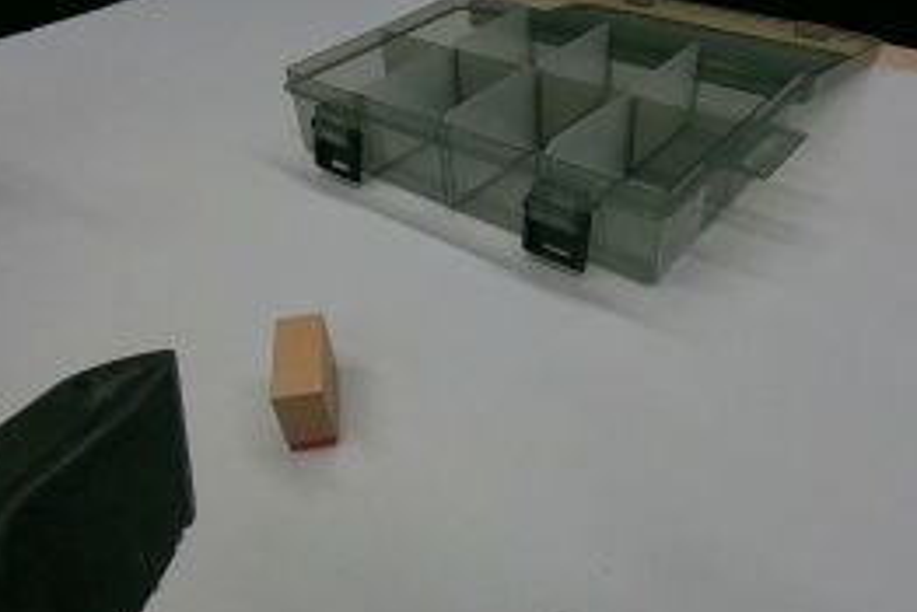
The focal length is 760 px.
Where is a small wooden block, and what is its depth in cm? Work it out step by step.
Pixel: (306, 407)
Opposite edges: (304, 316), (304, 449)
Size in the image = 449 − 316 = 133 px
Real size ≈ 4.1 cm
Distance from the camera = focal length × real size ÷ size in the image = 760 × 4.1 ÷ 133 = 23.4 cm
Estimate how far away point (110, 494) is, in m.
0.07
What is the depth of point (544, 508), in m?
0.21
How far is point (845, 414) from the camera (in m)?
0.24
